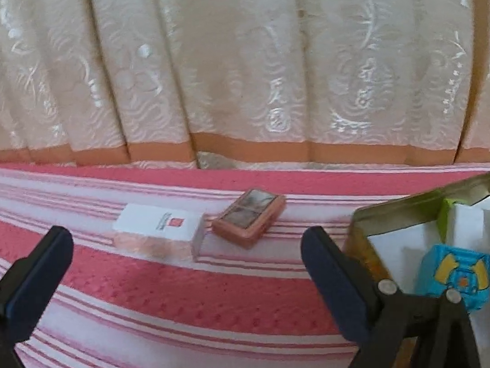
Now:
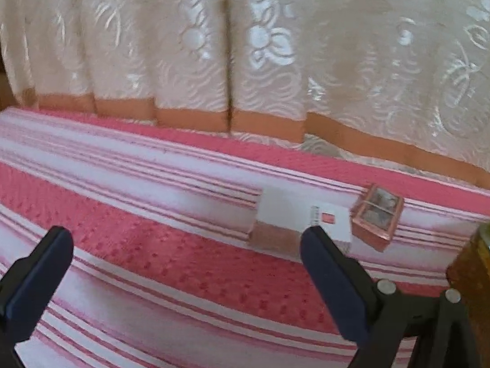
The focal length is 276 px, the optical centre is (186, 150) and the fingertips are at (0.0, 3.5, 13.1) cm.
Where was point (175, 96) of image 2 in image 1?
[82, 140]
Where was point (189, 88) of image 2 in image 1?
[89, 132]
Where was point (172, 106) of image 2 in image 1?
[82, 148]
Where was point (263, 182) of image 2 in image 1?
[139, 199]
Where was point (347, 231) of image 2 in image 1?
[192, 232]
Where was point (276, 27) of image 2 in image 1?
[136, 68]
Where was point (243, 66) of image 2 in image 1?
[121, 106]
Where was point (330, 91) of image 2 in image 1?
[210, 109]
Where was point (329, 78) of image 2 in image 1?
[206, 98]
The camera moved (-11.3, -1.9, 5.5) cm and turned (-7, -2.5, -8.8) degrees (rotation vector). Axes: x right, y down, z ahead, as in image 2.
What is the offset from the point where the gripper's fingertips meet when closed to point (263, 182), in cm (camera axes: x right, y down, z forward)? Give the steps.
Match in image 1: (139, 199)
Lens distortion: small
Corrected for the turn = (139, 199) rotated by (7, 2.5, 8.8) degrees = (148, 158)
Disparity in x = 148 - 263 = -115 px
Pixels from centre = 148 - 186 = -38 px
Depth = (focal length * move right - pixels from centre * move ahead) / disparity = (276 * (-11.3) - (-38) * 5.5) / (-115) = (-3118.8 - (-209)) / (-115) = -2909.8 / (-115) = 25.3 cm
Right of the camera: about 7.3 cm
Down from the camera: about 3.0 cm
Offset = (right, down, depth) - fingertips = (7.3, 3.0, 25.3) - (0.0, 3.5, 13.1) = (7.3, -0.5, 12.2) cm
Between the fingers? no
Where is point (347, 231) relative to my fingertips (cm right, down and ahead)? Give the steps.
Match in image 1: (192, 232)
Lens distortion: too large to triangulate
Depth: about 17.2 cm
Right of the camera: about 11.9 cm
Down from the camera: about 6.0 cm
Offset = (right, down, depth) - fingertips = (11.9, 6.0, 17.2) - (0.0, 3.5, 13.1) = (11.9, 2.5, 4.1) cm
Between the fingers? no
